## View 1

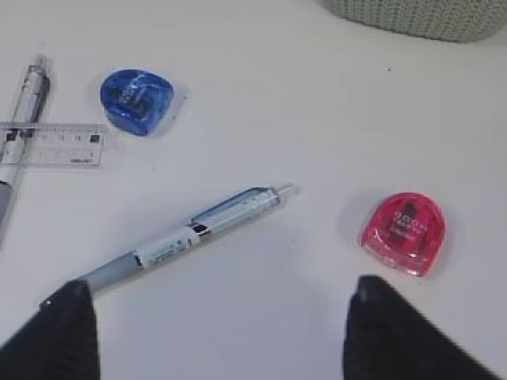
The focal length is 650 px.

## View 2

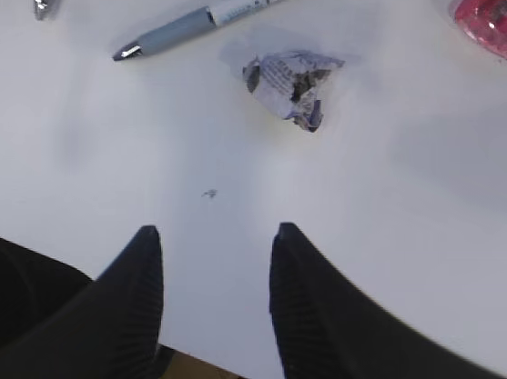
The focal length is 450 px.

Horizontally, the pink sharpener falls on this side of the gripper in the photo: right
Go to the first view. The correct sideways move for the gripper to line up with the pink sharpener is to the right.
